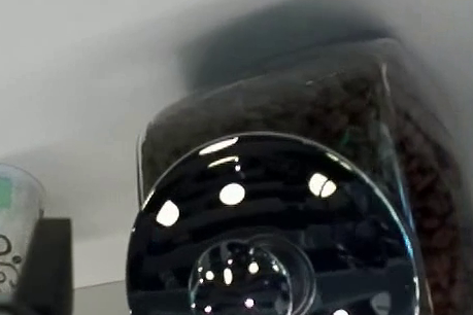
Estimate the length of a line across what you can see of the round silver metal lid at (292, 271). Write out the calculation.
Actual size ≈ 12.2 cm
Edge pixels: (127, 266), (416, 276)
Size in pixels = √((416 - 127)² + (276 - 266)²) = 289 px
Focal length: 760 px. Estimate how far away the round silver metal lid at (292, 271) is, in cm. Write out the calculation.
Depth = focal length · actual size / size in pixels = 760 · 12.2 / 289 = 32.1 cm
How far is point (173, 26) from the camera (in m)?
0.413
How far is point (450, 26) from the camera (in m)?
0.383
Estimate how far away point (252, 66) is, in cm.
42.4
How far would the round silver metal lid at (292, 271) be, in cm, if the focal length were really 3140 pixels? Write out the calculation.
Depth = focal length · actual size / size in pixels = 3140 · 12.2 / 289 = 132.6 cm
